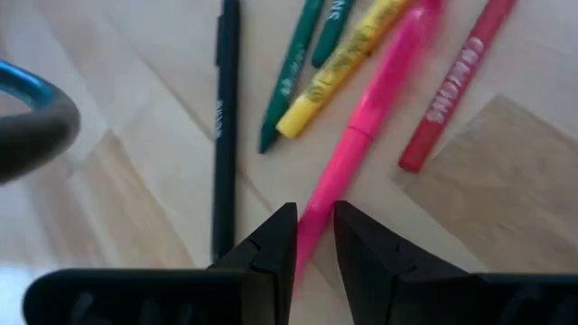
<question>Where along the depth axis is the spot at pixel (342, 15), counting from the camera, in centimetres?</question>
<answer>Approximately 12.1 cm</answer>
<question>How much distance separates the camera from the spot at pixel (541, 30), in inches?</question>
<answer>Approximately 3.8 in</answer>
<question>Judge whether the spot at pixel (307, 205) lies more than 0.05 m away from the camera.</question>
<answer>Yes</answer>
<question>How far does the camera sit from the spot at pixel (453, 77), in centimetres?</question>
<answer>Approximately 10.0 cm</answer>
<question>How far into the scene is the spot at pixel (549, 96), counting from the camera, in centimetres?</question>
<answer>Approximately 9.2 cm</answer>
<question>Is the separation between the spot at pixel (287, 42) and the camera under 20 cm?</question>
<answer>Yes</answer>
